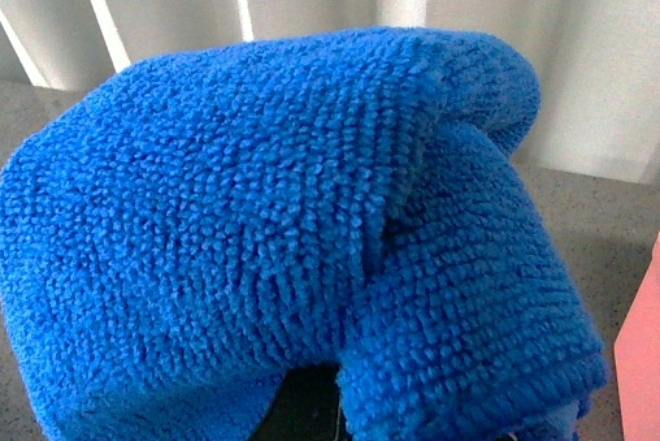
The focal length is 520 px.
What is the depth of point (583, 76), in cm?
42.3
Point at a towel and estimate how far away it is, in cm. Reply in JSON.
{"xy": [250, 212], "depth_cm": 7.0}
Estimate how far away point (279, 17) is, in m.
0.469
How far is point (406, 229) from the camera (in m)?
0.069
